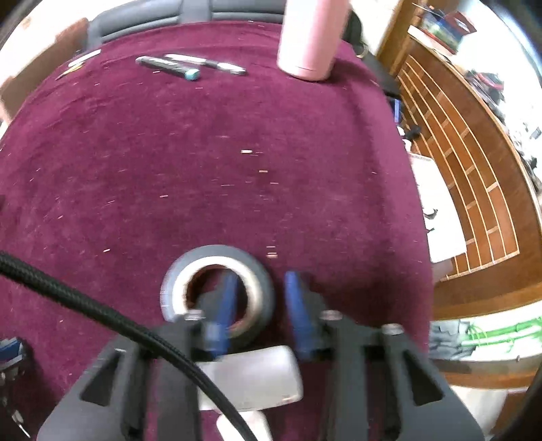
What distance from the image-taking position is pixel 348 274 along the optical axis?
133 millimetres

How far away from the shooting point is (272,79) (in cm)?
21.0

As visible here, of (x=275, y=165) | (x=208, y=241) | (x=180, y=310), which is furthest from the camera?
(x=275, y=165)

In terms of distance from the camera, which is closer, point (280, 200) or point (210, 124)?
point (280, 200)

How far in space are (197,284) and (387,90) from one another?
3.236 feet

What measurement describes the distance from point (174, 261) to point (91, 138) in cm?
18.2

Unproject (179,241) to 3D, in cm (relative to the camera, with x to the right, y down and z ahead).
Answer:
(-5.5, 1.2, 13.3)

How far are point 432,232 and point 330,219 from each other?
1.563 feet

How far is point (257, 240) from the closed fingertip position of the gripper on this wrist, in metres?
0.027

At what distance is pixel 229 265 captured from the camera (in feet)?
0.394

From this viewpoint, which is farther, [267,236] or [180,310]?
[267,236]

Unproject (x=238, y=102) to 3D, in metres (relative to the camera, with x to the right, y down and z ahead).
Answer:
(-0.022, -0.123, 0.188)

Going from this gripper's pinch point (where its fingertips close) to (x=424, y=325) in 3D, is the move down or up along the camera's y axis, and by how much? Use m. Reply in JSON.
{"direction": "down", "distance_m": 0.048}

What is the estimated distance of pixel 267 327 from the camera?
11.8 cm

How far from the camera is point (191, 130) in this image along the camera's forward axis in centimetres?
17.0

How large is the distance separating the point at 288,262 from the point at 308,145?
104mm

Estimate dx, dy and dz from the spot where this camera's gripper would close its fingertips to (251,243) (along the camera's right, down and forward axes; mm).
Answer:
(-7, -23, 7)

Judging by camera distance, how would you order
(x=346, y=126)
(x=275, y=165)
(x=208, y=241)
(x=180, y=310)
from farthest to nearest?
1. (x=346, y=126)
2. (x=275, y=165)
3. (x=208, y=241)
4. (x=180, y=310)

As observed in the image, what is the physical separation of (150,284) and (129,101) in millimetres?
218

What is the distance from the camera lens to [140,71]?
21.4cm

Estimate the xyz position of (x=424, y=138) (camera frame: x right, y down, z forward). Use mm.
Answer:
(613, -314, 554)

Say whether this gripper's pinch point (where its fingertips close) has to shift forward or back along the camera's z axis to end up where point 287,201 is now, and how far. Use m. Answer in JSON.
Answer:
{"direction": "forward", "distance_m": 0.021}

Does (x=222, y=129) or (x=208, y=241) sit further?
(x=222, y=129)

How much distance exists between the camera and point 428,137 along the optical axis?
536 millimetres

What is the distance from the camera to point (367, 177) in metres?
0.164

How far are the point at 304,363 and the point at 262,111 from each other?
0.699 feet

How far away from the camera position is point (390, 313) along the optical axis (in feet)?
0.401
